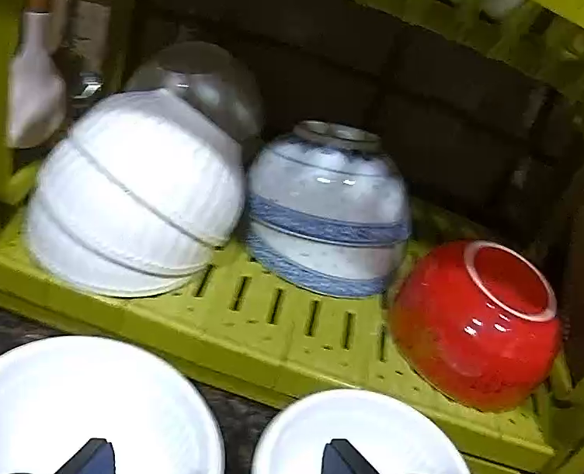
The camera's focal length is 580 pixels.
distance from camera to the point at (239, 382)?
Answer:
34.4 centimetres.
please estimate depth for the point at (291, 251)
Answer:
37.7 centimetres.
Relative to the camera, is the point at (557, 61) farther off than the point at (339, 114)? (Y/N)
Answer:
N.
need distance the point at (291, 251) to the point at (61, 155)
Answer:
15.6 centimetres.
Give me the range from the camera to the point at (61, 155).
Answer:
31.3 centimetres.
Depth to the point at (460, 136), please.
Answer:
53.7 centimetres.
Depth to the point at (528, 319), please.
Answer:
32.9 centimetres.
